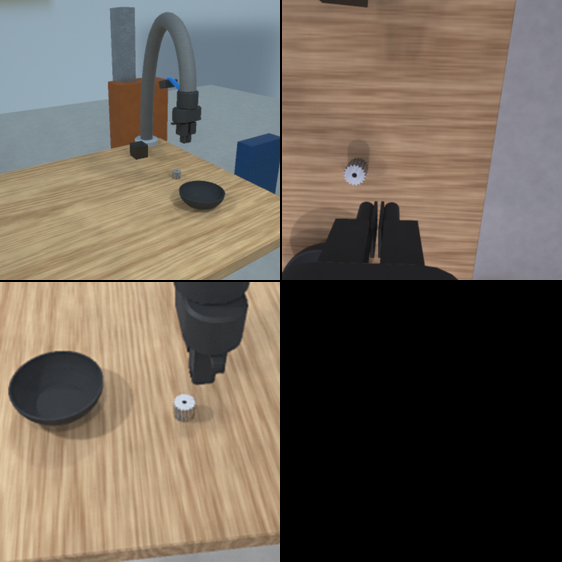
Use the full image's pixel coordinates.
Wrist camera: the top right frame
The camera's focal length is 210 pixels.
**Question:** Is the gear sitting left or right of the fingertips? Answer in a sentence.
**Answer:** The gear is positioned to the gripper's left.

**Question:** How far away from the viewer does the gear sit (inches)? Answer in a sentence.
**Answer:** From where the picture was taken, the gear is about 9.7 inches away.

